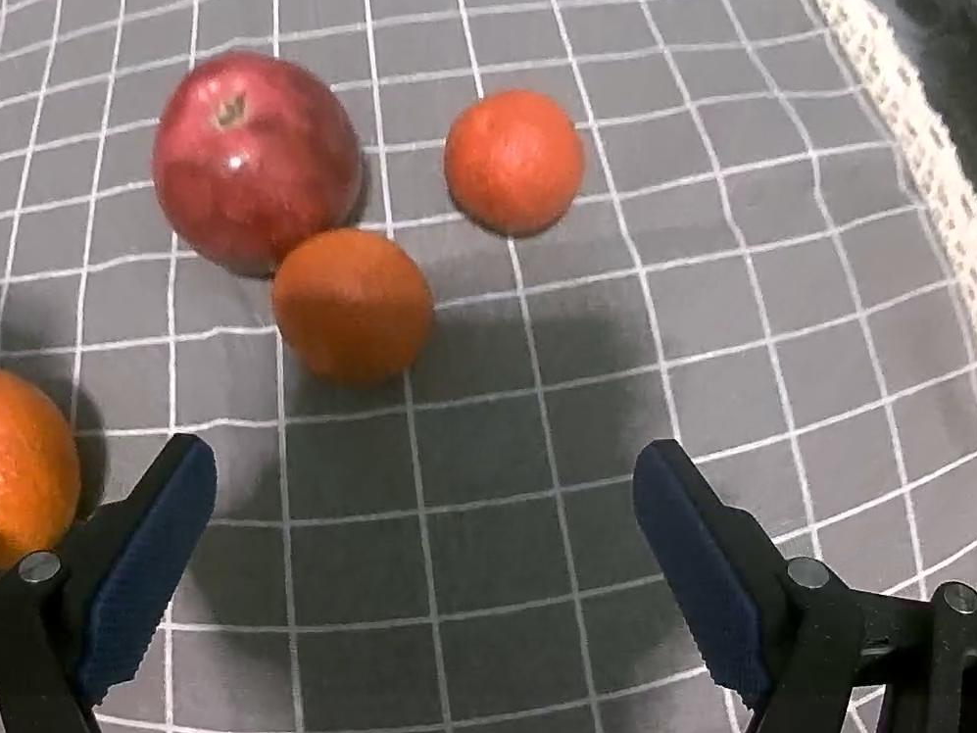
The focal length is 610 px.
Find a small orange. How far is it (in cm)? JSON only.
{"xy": [352, 301], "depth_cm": 16.1}
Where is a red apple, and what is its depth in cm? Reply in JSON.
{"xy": [254, 146], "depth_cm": 16.0}
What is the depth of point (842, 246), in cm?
18.2
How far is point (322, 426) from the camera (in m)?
0.181
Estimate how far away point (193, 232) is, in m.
0.170
